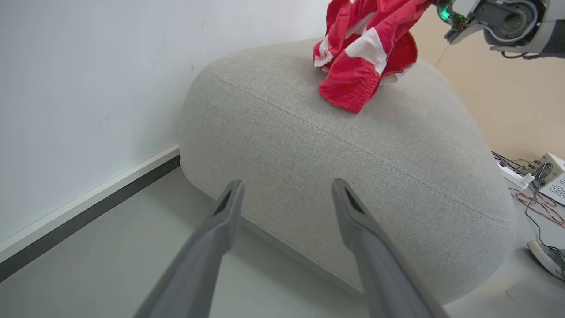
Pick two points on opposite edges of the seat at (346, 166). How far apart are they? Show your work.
Real size ≈ 52.3 cm
Endpoints: (179, 130), (512, 203)
Size in the image = √((512 − 179)² + (203 − 130)²) = 341 px
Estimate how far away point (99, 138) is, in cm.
36.7
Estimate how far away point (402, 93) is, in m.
0.382
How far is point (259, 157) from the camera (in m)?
0.321
